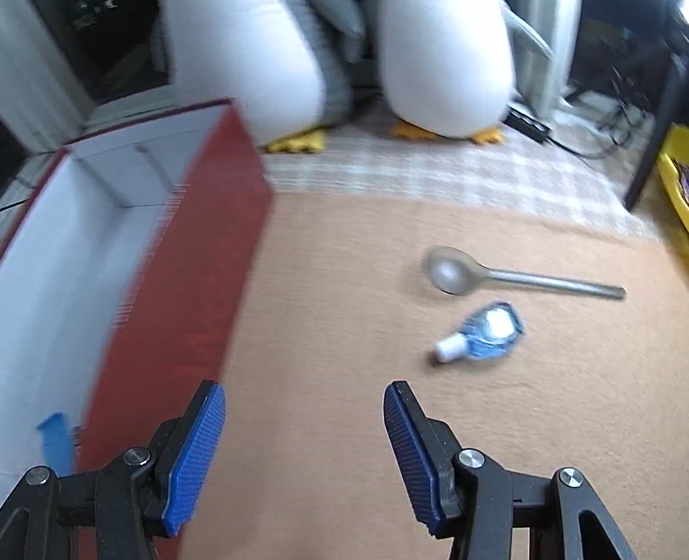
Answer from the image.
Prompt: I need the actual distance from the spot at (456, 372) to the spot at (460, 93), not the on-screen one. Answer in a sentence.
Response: My estimate is 8.4 inches.

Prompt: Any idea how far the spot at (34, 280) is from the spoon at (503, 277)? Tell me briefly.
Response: approx 14.7 inches

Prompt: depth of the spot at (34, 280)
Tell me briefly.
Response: Somewhere near 8.7 inches.

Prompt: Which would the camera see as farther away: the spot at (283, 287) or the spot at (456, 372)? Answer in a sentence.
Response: The more distant is the spot at (283, 287).

